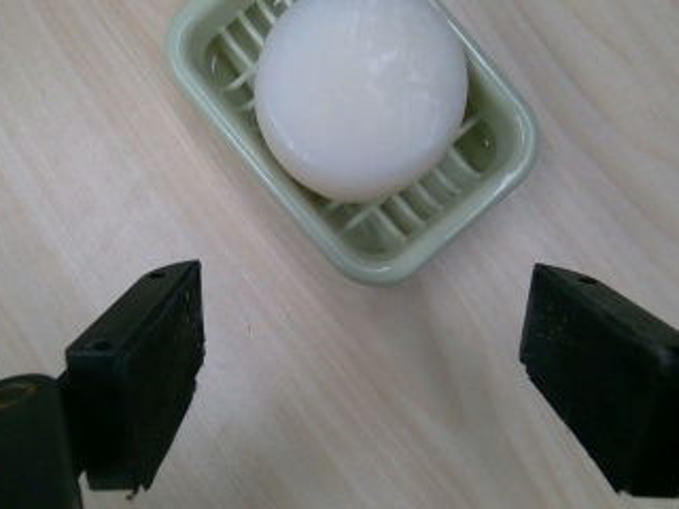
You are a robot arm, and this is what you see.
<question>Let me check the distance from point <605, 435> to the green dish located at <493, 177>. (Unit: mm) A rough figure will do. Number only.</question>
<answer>100</answer>
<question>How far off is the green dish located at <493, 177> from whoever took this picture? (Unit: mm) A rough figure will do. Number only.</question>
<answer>158</answer>
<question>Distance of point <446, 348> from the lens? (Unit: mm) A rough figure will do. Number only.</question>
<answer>189</answer>
